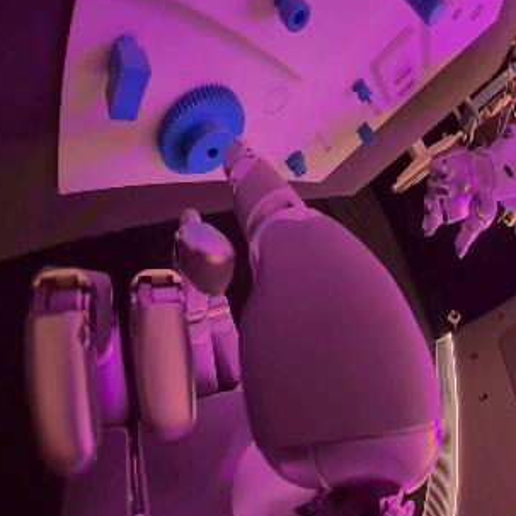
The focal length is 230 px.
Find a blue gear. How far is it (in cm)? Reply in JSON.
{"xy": [193, 137], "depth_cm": 12.8}
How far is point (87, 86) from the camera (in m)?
0.080
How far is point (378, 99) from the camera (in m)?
0.237
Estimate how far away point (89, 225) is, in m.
0.166
